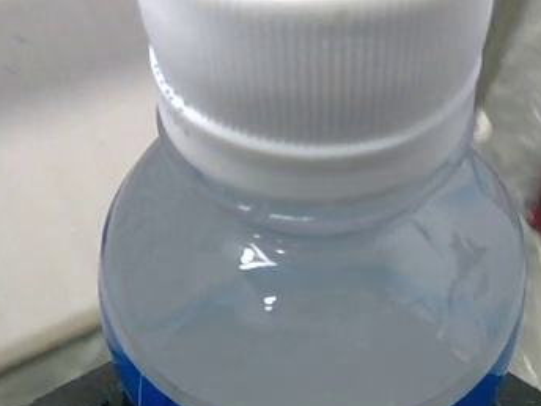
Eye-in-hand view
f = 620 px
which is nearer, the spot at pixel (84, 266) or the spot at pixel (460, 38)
the spot at pixel (460, 38)
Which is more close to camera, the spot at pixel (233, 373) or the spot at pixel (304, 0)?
the spot at pixel (304, 0)
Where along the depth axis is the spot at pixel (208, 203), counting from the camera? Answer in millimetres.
~72 mm
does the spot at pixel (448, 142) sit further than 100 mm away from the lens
no
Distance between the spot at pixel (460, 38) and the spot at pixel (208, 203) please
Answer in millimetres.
~33 mm
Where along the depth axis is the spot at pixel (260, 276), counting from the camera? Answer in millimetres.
~69 mm
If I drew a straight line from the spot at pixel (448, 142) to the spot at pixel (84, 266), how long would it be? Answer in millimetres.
~230 mm
